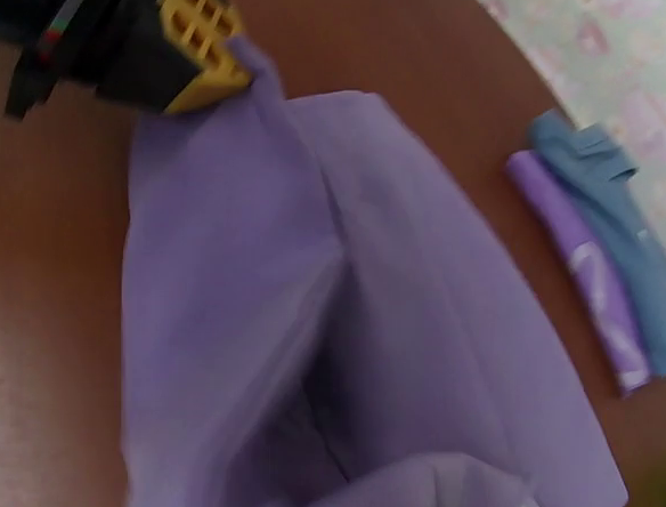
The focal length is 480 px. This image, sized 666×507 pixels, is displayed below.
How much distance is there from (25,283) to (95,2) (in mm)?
161

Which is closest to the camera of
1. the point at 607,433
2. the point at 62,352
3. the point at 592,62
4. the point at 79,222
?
the point at 62,352

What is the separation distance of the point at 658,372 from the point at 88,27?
0.477 metres

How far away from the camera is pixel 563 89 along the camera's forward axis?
1.828ft

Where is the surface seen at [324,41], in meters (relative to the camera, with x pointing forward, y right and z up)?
(0.400, -0.004, 0.191)

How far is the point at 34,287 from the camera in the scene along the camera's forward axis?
225 millimetres

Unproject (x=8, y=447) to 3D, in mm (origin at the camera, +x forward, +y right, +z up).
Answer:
(185, -163, -94)

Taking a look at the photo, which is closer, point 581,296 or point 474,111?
point 581,296

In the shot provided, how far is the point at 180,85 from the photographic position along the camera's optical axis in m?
0.185

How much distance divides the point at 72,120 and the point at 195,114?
0.129m

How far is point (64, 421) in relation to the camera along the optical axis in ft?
0.666

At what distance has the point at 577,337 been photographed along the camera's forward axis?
36.0 centimetres

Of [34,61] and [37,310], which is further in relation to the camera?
[37,310]

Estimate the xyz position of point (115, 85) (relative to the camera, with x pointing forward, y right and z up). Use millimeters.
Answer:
(178, -89, 74)

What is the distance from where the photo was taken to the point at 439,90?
426 millimetres

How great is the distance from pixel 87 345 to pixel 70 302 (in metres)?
0.027

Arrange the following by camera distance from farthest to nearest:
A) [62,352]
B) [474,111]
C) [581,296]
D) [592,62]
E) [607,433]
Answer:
[592,62] > [474,111] > [581,296] > [607,433] > [62,352]

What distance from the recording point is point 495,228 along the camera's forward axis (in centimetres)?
37.0

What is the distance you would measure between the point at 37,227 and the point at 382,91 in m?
0.290

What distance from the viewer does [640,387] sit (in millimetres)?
372

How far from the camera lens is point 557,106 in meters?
0.518
